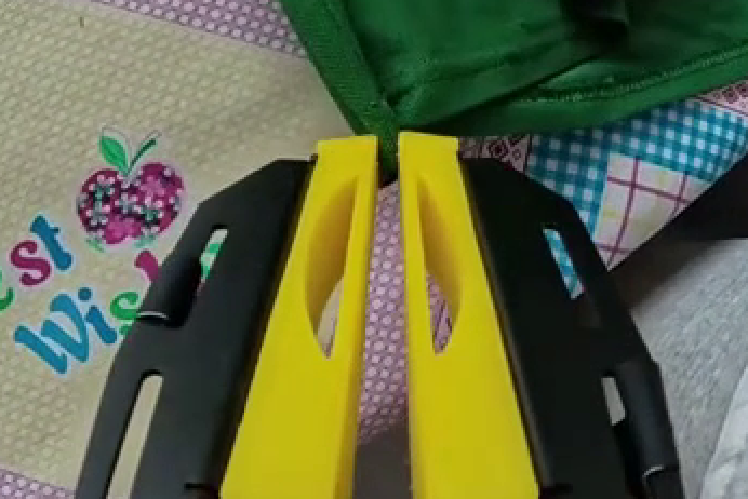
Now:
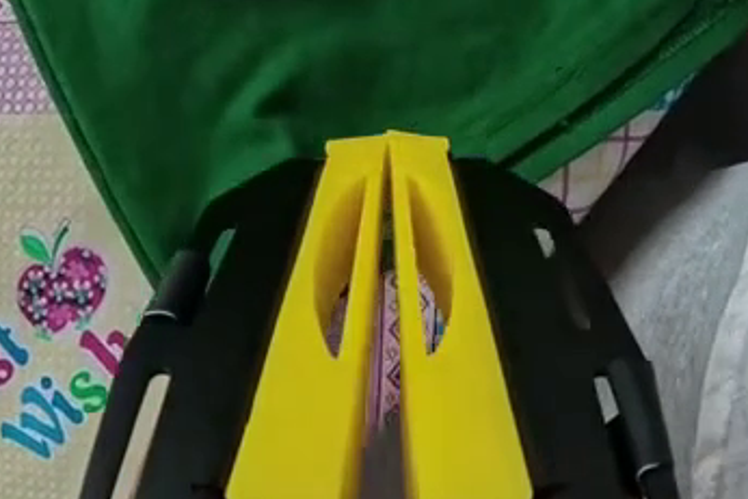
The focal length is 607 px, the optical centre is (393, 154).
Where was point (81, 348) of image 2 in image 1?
[134, 267]
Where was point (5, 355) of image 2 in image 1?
[45, 255]
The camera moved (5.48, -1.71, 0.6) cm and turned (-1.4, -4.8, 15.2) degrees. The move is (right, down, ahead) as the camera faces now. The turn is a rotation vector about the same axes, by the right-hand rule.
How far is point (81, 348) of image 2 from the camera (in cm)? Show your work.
Match in image 1: (134, 267)
Lens distortion: too large to triangulate
Estimated depth ≈ 20.1 cm
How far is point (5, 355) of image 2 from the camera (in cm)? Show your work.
Match in image 1: (45, 255)
Lens distortion: too large to triangulate
Estimated depth ≈ 19.7 cm
